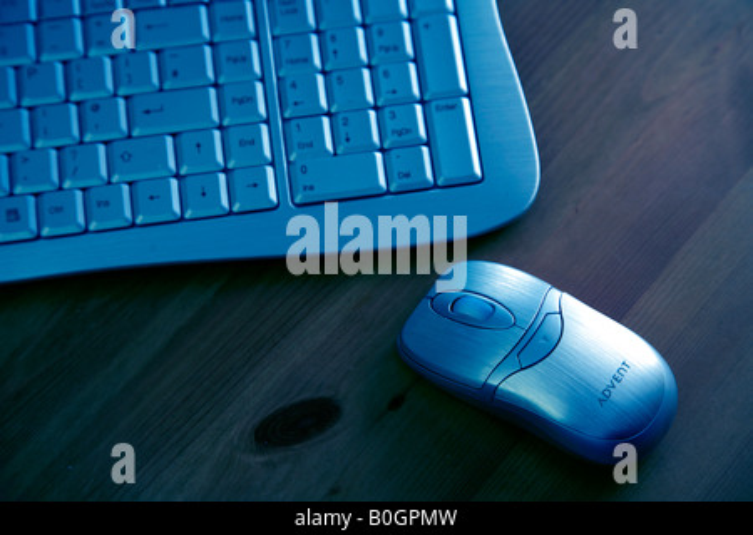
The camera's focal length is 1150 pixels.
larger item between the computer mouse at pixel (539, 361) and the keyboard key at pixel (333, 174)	the computer mouse
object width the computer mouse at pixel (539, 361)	5 cm
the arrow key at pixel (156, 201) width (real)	2 cm
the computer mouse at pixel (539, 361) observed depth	42 cm
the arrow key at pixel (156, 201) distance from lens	44 cm
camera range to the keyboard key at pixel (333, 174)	44 cm
